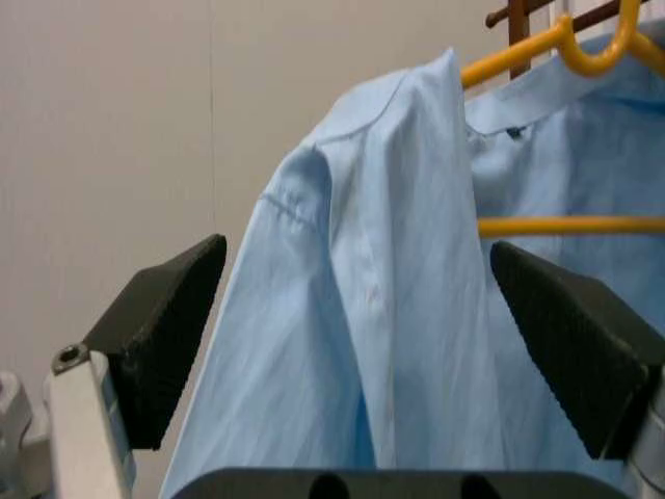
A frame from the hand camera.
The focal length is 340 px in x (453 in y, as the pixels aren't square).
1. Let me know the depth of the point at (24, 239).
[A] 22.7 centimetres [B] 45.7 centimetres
B
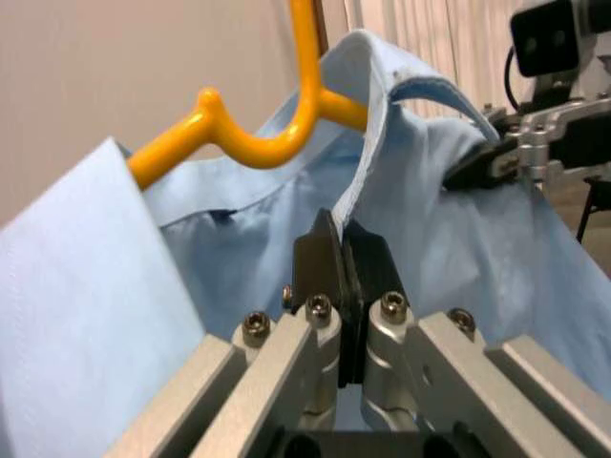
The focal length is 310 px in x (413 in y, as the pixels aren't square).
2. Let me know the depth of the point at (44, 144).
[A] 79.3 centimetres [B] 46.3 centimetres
B
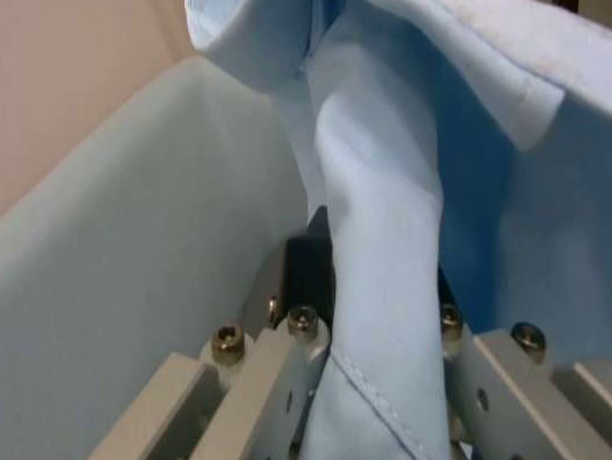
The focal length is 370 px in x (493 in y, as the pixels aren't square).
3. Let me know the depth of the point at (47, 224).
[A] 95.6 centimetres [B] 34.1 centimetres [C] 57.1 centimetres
C
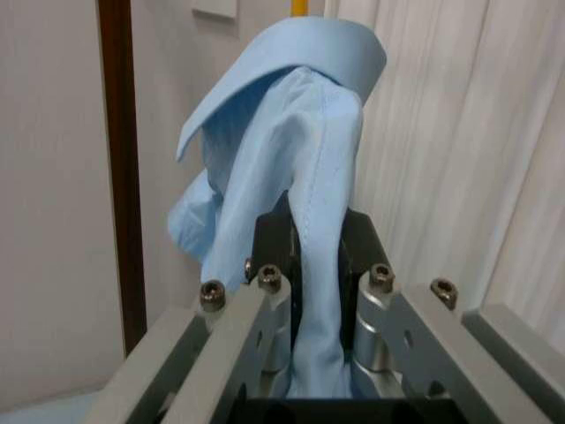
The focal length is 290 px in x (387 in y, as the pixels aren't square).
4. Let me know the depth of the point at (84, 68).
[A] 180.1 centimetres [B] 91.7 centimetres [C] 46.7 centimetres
C
